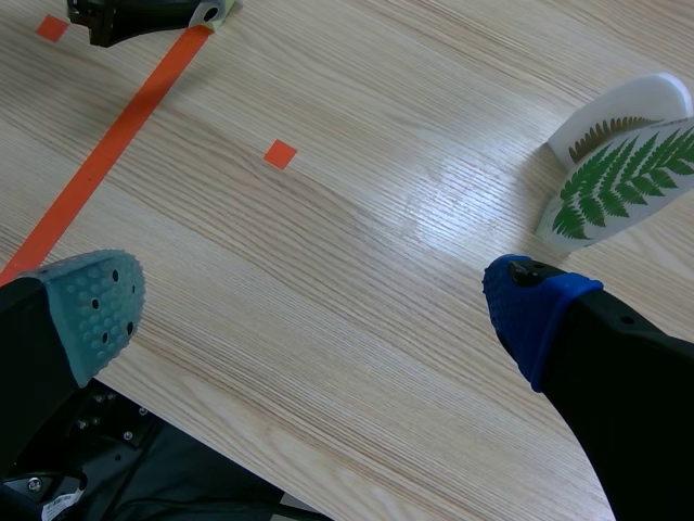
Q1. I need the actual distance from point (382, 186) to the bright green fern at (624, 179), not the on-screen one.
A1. ~6.4 in.

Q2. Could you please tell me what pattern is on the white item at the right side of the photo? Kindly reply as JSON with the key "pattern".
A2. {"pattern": "fern leaves"}

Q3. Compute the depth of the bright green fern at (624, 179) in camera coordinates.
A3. ~9.8 in.

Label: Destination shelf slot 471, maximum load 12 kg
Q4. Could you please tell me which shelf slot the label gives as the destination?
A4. The label gives shelf slot 471 as the destination.

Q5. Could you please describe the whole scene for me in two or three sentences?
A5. The view looks down on a light wood-grain tabletop, with a teal-tipped gripper finger on the left and a blue-tipped one on the right. A white item with a leafy design is near the right edge, while an orange-red strip and small squares mark the surface on the left. Part of a black device is visible at the top, and dark hardware with cables sits below the table edge.

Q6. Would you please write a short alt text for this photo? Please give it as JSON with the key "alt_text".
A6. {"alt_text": "Gripper fingers reaching over a tabletop with tape markings and a decorated white item"}

